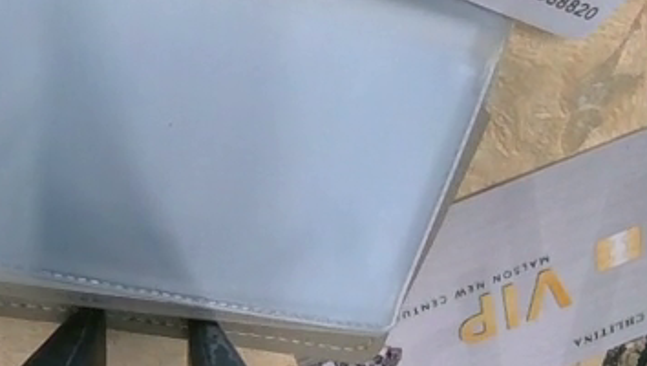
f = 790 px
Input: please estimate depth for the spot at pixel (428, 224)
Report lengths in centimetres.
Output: About 14.8 centimetres.
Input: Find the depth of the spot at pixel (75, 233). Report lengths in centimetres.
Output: About 12.1 centimetres.
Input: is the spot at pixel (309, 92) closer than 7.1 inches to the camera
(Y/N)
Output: Y
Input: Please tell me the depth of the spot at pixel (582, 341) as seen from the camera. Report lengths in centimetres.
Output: The spot at pixel (582, 341) sits about 19.3 centimetres away.
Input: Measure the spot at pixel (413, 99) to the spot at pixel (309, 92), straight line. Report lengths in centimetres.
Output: Best guess: 1.9 centimetres.
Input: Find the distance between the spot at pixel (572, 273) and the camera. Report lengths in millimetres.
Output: 183 millimetres, roughly.
